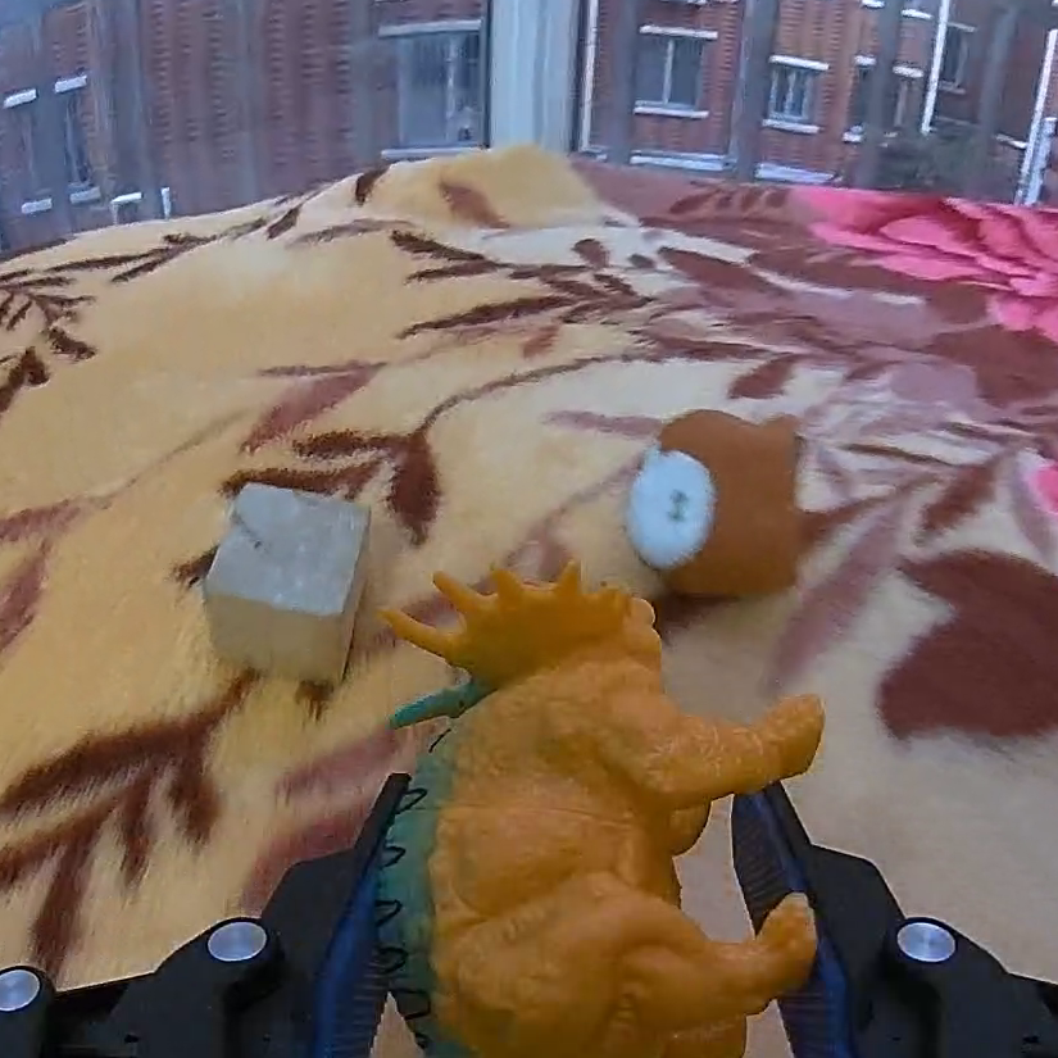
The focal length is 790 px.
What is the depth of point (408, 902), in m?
0.086
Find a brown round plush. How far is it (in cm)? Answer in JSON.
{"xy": [714, 504], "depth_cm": 21.3}
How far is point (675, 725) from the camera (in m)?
0.091
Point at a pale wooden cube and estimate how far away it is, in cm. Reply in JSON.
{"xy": [287, 577], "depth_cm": 17.4}
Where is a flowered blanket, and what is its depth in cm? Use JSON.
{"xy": [3, 668], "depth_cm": 17.9}
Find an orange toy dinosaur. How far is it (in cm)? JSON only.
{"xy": [580, 862], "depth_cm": 8.2}
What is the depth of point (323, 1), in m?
0.473
